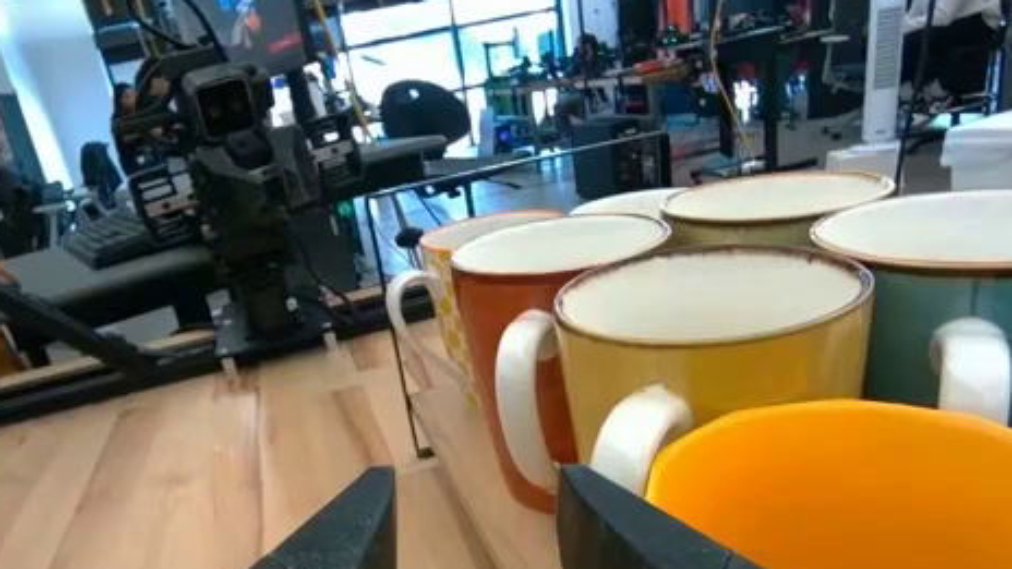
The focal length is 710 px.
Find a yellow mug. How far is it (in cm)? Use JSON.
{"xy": [709, 347], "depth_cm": 19.4}
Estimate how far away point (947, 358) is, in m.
0.19
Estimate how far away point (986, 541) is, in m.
0.17
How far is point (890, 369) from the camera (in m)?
0.22
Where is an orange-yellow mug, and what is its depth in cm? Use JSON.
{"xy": [906, 509], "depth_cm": 18.2}
